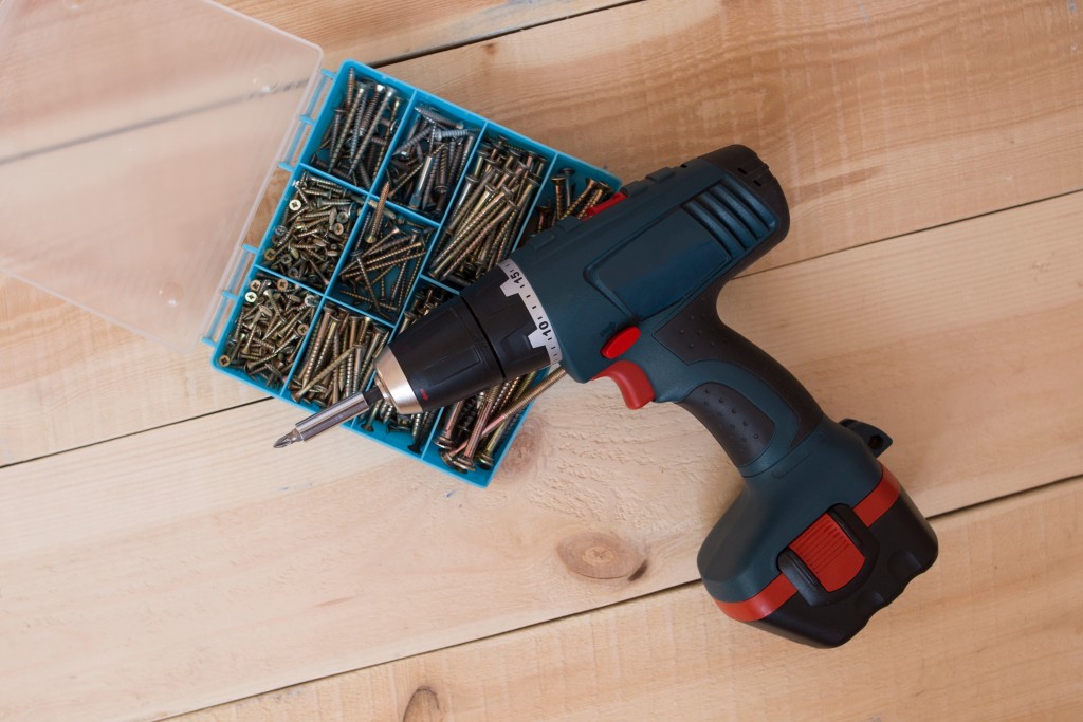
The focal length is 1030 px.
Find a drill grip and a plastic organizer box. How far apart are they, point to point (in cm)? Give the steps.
Drill grip: pixel (736, 388), depth ≈ 45.9 cm
Plastic organizer box: pixel (365, 233), depth ≈ 49.1 cm
Offset in the image plane ≈ 18.6 cm
Depth offset = 49.1 - 45.9 = 3.2 cm
Total distance = √(offset in the image plane² + depth offset²) = √(18.6² + 3.2²) = 18.9 cm
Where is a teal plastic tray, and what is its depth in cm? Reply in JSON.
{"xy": [370, 193], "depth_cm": 48.1}
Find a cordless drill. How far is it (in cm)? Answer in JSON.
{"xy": [694, 362], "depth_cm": 45.5}
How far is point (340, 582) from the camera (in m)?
0.523
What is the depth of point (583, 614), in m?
0.528
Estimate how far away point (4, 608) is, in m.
0.523
